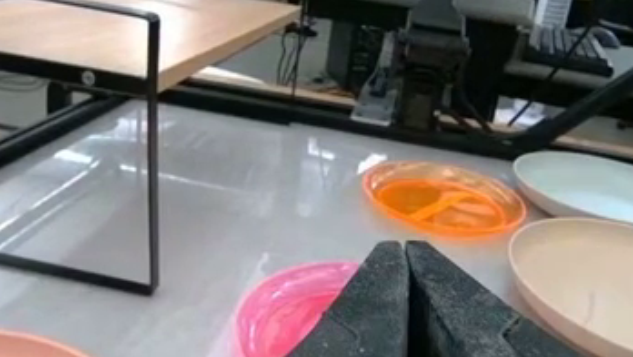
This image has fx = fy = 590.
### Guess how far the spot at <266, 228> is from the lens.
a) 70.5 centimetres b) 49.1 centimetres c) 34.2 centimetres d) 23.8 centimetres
b

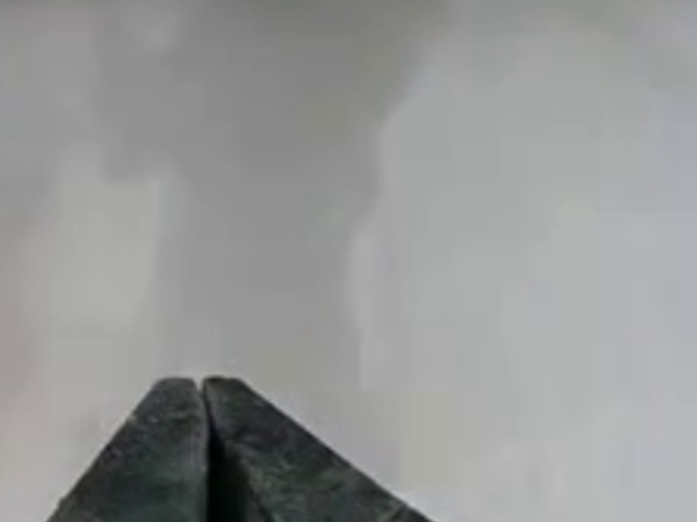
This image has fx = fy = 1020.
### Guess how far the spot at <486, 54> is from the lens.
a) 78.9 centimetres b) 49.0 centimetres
b

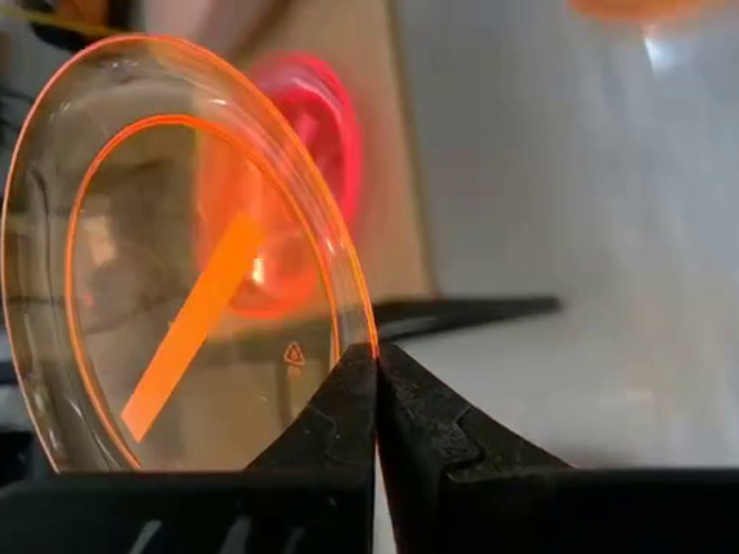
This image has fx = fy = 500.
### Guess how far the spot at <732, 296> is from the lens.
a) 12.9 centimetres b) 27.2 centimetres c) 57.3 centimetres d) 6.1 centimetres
b

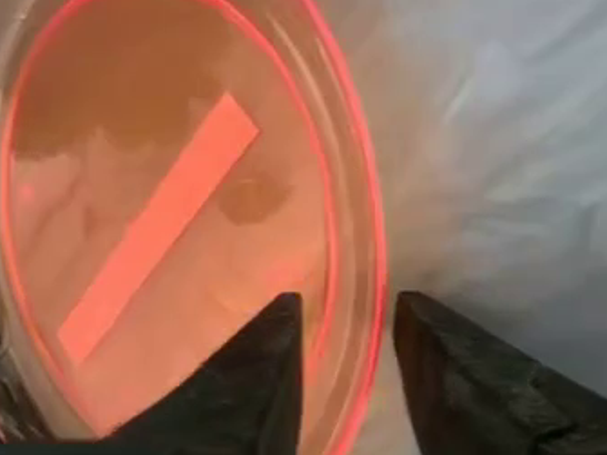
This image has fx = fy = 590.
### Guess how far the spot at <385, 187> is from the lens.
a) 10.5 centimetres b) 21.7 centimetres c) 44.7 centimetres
a

